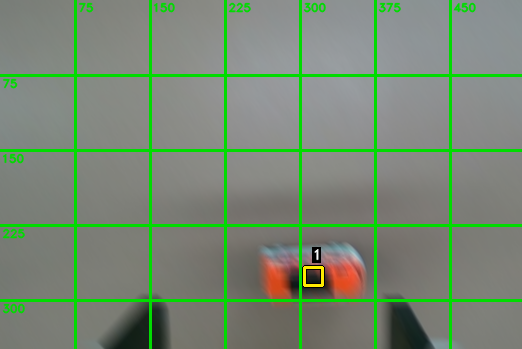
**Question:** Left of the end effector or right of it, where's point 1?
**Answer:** Right

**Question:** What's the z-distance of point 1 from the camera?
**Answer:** 43.5 centimeters

